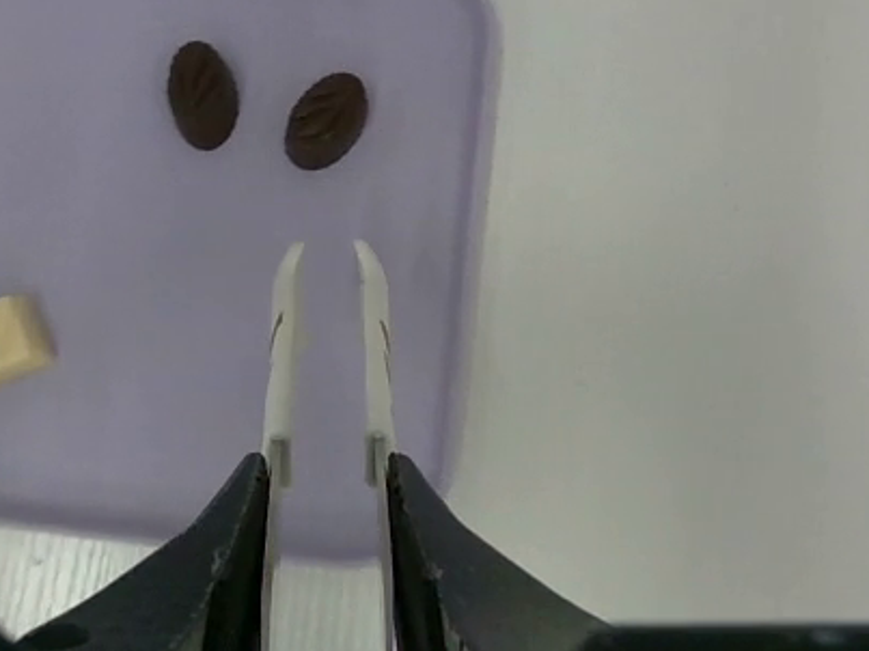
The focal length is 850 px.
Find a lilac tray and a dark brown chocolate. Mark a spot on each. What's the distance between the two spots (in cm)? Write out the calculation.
Lilac tray: pixel (52, 184), depth ≈ 30.3 cm
Dark brown chocolate: pixel (326, 126), depth ≈ 28.9 cm
Offset in the image plane ≈ 10.0 cm
Depth offset = 30.3 - 28.9 = 1.4 cm
Straight-line distance = √(offset in the image plane² + depth offset²) = √(10.0² + 1.4²) = 10.1 cm
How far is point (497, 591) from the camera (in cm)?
8.9
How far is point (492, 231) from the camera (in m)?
0.303
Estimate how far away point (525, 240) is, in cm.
30.2
